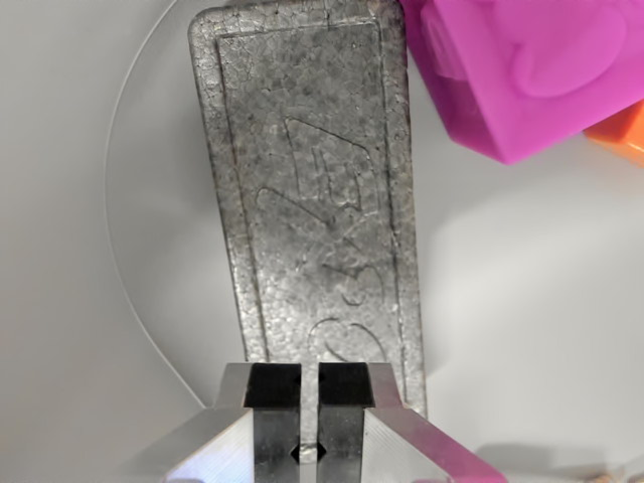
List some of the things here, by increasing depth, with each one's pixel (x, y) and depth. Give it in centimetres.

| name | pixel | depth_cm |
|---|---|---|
| magenta plastic block | [508, 81] | 10.2 |
| gray metal bar | [305, 103] | 12.6 |

